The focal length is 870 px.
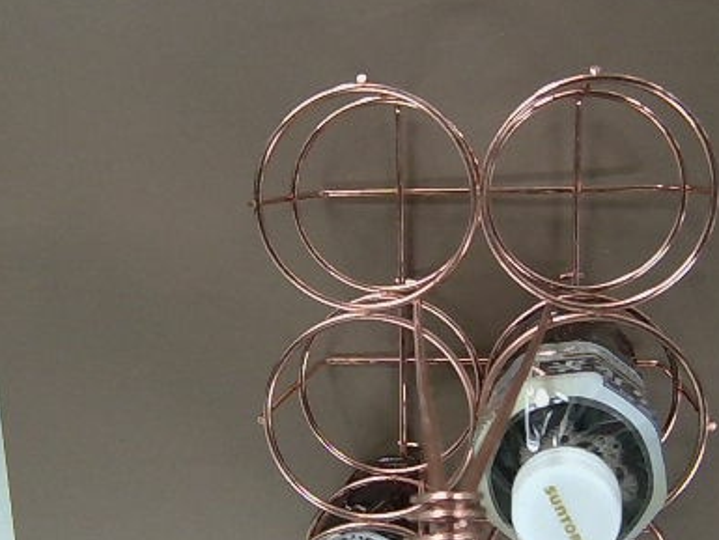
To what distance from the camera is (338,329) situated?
1.512 feet

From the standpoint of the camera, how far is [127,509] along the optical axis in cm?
48.3

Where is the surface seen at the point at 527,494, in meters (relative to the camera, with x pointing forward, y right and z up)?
(0.255, 0.050, -0.067)

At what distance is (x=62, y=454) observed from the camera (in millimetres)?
485

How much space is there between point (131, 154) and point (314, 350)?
0.14 metres

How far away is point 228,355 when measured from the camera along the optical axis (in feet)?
1.54

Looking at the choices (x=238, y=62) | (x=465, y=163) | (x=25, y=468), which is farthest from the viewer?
(x=25, y=468)

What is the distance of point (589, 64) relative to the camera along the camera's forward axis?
435 millimetres

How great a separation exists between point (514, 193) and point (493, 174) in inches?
0.56

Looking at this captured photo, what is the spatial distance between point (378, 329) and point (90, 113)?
19.0cm

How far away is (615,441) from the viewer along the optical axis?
0.27 meters

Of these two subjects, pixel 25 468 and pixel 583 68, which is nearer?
pixel 583 68

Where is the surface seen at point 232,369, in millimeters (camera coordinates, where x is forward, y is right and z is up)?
(470, -69, -54)

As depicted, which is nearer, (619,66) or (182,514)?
(619,66)

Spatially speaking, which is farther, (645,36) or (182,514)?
(182,514)

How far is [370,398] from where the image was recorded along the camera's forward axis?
46.2cm

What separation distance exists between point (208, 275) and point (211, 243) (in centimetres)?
1.7

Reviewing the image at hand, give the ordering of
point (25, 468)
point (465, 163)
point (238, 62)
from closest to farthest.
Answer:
point (465, 163), point (238, 62), point (25, 468)

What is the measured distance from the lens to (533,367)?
0.30 metres

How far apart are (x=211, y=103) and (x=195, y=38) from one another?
34 millimetres

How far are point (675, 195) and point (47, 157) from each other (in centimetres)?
32.7

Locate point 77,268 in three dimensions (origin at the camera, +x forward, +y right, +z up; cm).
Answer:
(47.6, -15.2, 0.1)

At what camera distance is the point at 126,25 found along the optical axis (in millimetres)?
462
